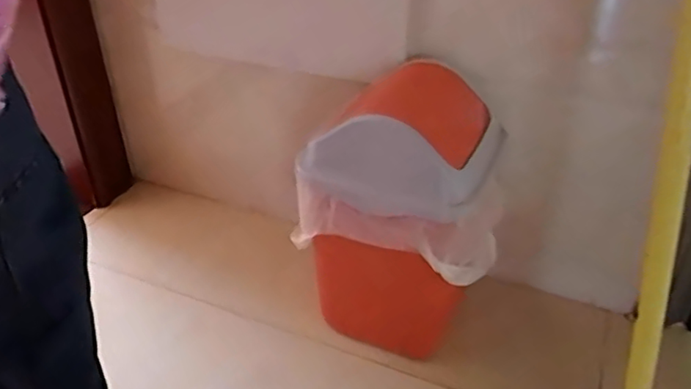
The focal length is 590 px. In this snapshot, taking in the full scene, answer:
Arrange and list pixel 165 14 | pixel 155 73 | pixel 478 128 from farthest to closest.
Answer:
pixel 155 73 → pixel 165 14 → pixel 478 128

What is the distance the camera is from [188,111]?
0.986 m

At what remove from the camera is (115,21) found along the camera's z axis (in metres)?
0.991

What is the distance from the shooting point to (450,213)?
568 millimetres

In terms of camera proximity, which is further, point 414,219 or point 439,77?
point 439,77

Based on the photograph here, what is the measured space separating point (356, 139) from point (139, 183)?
1.922 ft

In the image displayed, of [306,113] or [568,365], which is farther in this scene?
[306,113]

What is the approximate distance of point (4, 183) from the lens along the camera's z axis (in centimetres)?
35.9

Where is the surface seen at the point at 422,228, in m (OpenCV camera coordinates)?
(0.077, 0.034, 0.592)

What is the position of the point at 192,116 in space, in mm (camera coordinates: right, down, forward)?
(-255, -130, 985)

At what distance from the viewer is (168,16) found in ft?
2.724

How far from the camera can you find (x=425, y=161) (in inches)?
22.45

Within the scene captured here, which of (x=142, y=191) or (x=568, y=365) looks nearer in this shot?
(x=568, y=365)

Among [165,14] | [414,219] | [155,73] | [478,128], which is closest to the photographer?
[414,219]

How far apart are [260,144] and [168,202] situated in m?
0.207

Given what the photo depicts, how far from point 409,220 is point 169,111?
1.894 ft

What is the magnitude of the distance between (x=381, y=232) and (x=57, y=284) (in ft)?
1.022

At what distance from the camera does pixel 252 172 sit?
3.100 feet

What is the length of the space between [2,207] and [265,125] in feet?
1.833

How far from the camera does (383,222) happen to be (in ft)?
1.971

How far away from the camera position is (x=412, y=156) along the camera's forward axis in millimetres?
576

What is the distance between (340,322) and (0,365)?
16.26 inches

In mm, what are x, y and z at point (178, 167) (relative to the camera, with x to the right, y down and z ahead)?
(-289, -46, 1023)
